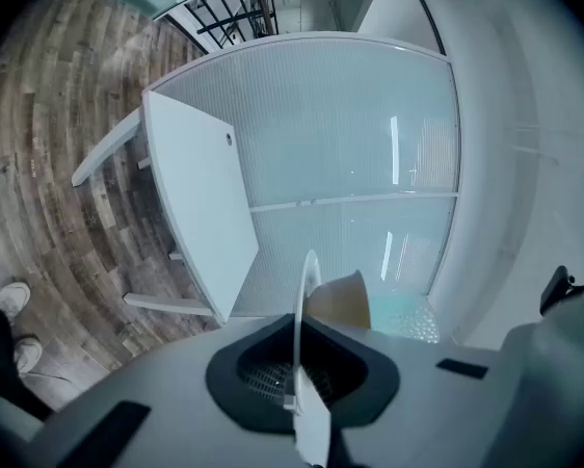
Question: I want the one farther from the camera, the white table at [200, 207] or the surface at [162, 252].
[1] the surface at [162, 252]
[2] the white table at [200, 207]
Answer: 1

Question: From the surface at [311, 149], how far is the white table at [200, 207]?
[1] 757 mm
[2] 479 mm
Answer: 1

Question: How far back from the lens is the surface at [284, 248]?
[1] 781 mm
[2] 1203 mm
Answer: 2

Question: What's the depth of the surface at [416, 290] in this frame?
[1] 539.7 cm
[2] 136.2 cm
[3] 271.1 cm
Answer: 2

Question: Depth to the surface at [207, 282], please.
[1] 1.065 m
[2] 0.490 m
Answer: 2

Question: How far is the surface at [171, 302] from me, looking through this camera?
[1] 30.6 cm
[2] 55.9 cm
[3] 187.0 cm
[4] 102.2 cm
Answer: 2

